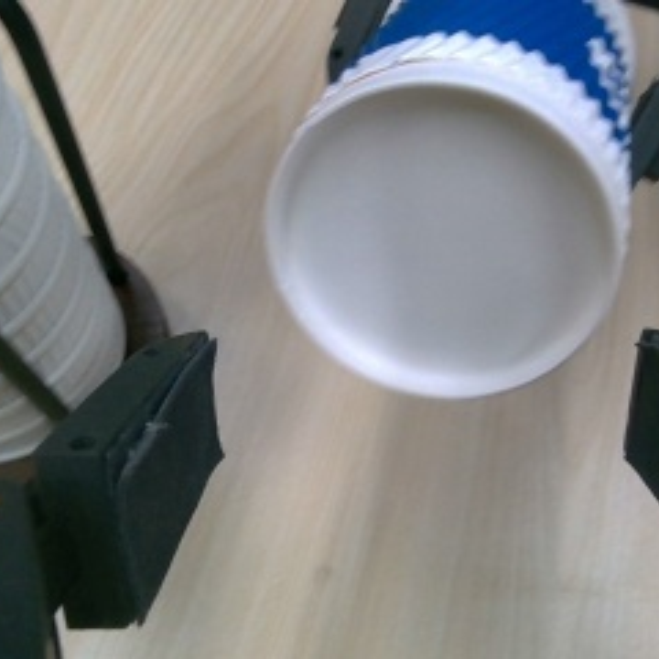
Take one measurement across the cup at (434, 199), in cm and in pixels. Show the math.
Physical span ≈ 5.4 cm
Opposite edges: (270, 199), (627, 199)
Apparent span = 627 - 270 = 357 px
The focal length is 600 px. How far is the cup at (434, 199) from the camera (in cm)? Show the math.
Depth = focal length * physical span / apparent span = 600 * 5.4 / 357 = 9.1 cm
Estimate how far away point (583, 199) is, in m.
0.086
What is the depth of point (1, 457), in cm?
18.5
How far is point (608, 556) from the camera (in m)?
0.211
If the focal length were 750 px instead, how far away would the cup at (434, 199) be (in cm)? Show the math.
Depth = focal length * physical span / apparent span = 750 * 5.4 / 357 = 11.3 cm
